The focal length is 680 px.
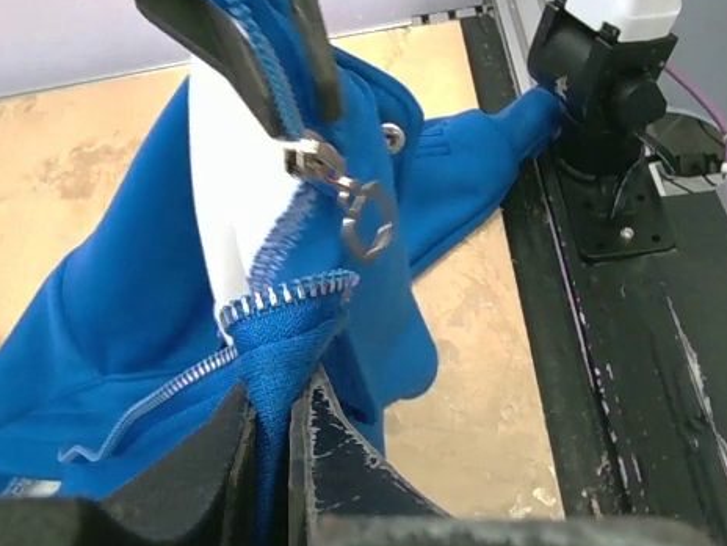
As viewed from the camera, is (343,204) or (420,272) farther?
(420,272)

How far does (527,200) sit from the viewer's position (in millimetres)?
574

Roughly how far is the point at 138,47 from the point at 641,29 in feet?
1.930

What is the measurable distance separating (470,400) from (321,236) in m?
0.354

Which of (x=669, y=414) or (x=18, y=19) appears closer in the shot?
(x=669, y=414)

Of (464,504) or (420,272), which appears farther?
(420,272)

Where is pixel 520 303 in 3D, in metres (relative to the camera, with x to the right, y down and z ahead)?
(0.118, 0.023, 0.522)

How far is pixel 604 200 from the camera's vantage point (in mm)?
544

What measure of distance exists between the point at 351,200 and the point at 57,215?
1.896 feet

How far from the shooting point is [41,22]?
766mm

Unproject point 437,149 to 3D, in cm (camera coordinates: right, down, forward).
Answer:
(6.0, -10.1, 55.9)

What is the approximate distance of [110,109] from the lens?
73.4cm

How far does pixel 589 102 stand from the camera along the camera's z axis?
0.471m

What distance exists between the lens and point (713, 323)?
1.575 feet

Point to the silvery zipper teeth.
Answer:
[281, 295]

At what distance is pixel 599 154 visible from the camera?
1.732 feet

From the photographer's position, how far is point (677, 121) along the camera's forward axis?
0.573 m

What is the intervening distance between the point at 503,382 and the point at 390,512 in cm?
42.5
